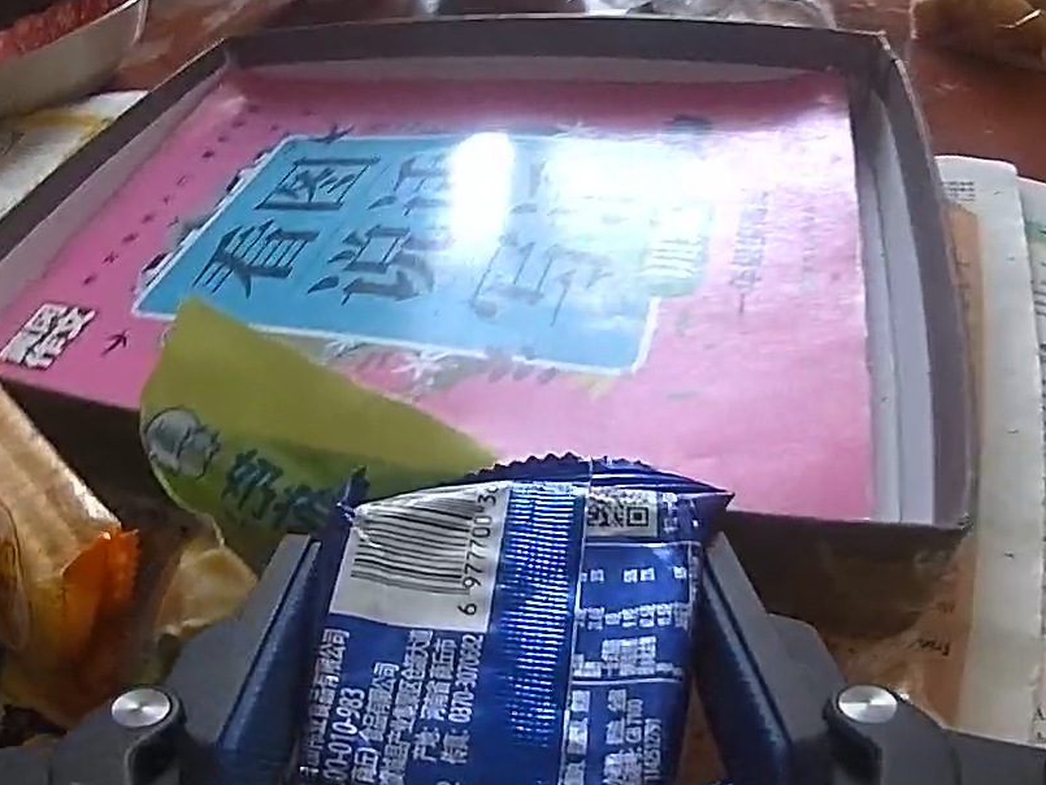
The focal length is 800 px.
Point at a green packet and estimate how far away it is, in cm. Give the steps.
Pixel: (285, 462)
Endpoints: (245, 557), (341, 374)
Apparent size = sqrt((341 - 245)^2 + (557 - 374)^2) = 207 px
Physical size ≈ 4.0 cm
Distance = focal length * physical size / apparent size = 800 * 4.0 / 207 = 15.5 cm
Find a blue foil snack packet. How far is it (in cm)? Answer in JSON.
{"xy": [500, 672], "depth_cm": 9.6}
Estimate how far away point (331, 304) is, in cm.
23.2
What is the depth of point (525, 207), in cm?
25.6
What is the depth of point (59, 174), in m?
0.275
